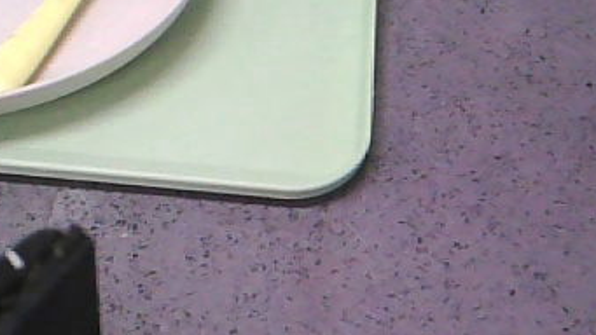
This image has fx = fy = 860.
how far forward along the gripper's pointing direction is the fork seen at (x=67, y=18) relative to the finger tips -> around 29.9 cm
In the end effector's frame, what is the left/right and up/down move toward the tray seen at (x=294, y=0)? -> 2.5 cm left, 6.3 cm down
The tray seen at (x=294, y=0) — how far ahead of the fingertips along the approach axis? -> around 33.1 cm
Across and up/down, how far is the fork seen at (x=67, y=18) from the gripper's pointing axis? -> 13.4 cm left, 6.2 cm down
